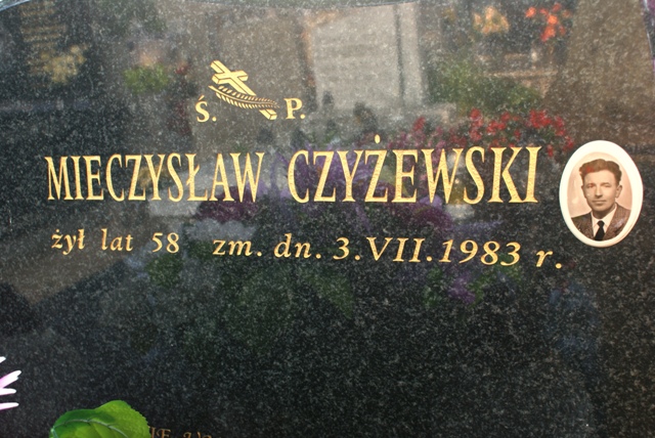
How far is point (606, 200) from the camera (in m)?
0.797
